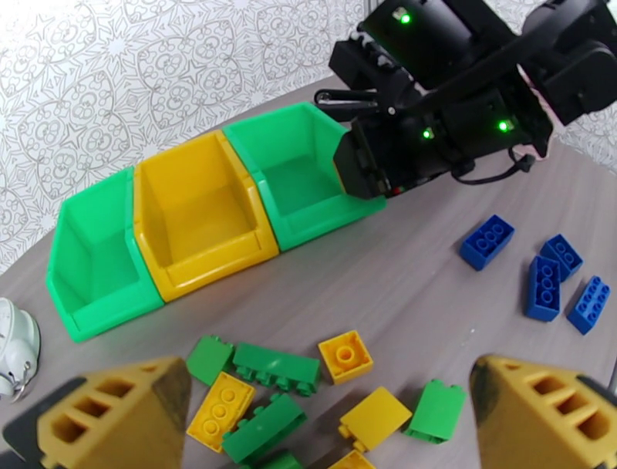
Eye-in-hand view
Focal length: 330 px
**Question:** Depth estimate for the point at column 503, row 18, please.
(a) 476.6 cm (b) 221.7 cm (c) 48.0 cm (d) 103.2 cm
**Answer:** (c) 48.0 cm

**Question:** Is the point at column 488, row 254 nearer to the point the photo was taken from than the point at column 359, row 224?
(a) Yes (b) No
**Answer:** (a) Yes

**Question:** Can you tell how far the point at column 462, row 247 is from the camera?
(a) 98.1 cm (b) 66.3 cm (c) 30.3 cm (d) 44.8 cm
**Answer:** (c) 30.3 cm

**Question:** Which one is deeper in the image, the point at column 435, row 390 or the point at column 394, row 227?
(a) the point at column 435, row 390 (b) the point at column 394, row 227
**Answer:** (b) the point at column 394, row 227

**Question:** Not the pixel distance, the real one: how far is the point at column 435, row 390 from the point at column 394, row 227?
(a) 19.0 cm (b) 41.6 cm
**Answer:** (a) 19.0 cm

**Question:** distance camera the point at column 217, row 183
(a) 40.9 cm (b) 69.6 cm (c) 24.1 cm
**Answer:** (a) 40.9 cm

